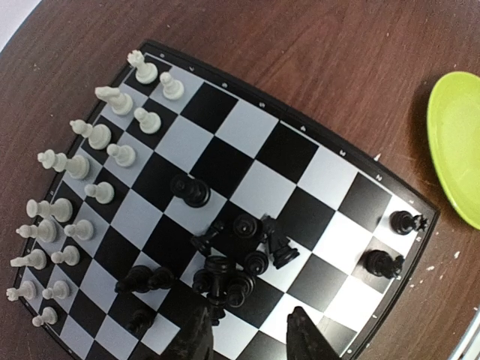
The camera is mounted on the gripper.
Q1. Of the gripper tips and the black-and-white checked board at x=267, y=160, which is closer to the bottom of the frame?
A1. the gripper tips

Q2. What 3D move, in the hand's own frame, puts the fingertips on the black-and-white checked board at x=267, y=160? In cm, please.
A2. 1.1 centimetres to the right / 3.5 centimetres up / 9.4 centimetres forward

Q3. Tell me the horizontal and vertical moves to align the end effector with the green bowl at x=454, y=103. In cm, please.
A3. 19.2 centimetres to the right / 8.7 centimetres up

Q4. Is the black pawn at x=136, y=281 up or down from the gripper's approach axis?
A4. down

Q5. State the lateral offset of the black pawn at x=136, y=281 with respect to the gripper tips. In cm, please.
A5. 7.1 centimetres to the left

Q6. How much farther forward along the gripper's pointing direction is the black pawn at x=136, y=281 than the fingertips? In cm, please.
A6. around 4.1 centimetres

